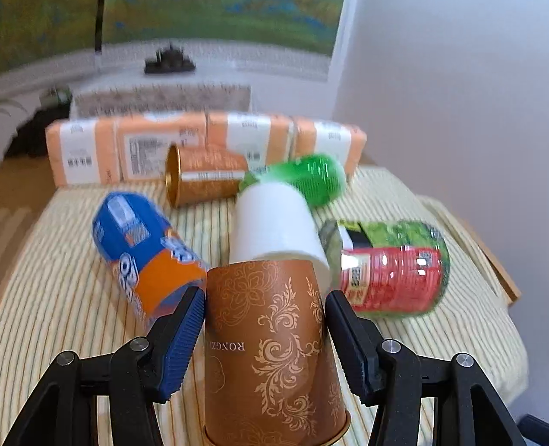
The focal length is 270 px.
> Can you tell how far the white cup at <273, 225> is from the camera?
approx. 185mm
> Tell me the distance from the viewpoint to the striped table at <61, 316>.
approx. 157mm
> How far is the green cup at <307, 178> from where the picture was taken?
approx. 286mm
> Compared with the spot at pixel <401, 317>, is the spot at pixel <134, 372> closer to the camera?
yep
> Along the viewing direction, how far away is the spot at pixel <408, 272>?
approx. 170mm
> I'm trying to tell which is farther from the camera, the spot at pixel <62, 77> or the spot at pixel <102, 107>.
the spot at pixel <62, 77>
